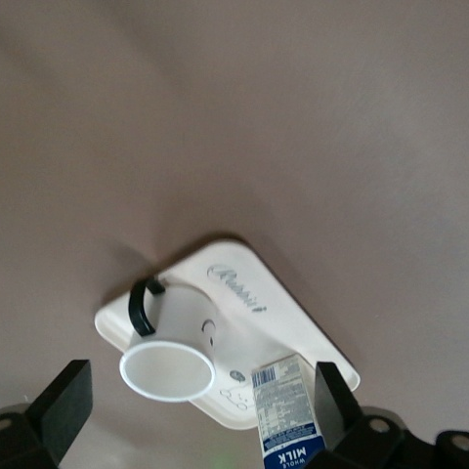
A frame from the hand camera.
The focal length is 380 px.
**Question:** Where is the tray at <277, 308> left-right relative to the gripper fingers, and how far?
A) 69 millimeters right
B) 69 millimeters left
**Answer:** A

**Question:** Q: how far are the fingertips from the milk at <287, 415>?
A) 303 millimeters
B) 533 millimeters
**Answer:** A

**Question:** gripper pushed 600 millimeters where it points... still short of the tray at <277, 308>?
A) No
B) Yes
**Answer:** A

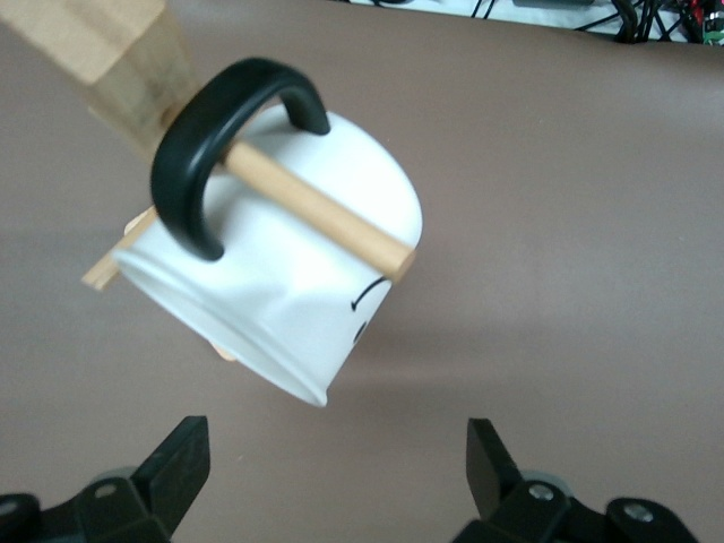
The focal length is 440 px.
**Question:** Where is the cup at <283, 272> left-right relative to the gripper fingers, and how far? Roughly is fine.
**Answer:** 16 millimeters left.

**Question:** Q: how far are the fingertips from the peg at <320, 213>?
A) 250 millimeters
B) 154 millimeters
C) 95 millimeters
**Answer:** C

